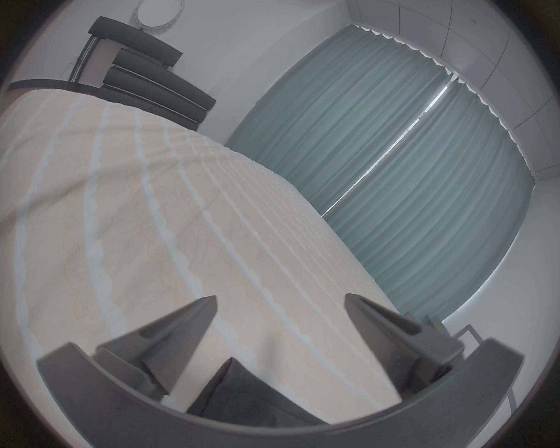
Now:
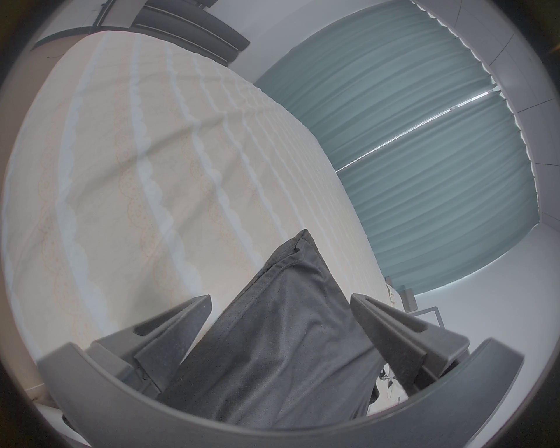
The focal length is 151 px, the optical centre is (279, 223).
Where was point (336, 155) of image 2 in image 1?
[319, 198]
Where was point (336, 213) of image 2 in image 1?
[331, 280]
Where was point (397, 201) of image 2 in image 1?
[396, 229]
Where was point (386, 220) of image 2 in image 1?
[389, 253]
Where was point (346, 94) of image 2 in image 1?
[315, 133]
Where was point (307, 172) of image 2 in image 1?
[274, 233]
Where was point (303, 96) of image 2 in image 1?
[274, 146]
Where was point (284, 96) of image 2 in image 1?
[256, 150]
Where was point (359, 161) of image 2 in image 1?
[345, 198]
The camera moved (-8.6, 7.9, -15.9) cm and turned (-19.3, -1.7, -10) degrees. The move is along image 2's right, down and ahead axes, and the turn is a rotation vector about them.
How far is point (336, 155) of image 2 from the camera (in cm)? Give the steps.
Same point in image 1: (319, 198)
Lens distortion: too large to triangulate
Depth by eye ~ 141.5 cm
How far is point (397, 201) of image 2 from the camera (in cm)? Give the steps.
Same point in image 1: (396, 229)
Lens distortion: too large to triangulate
Depth by eye ~ 123.5 cm
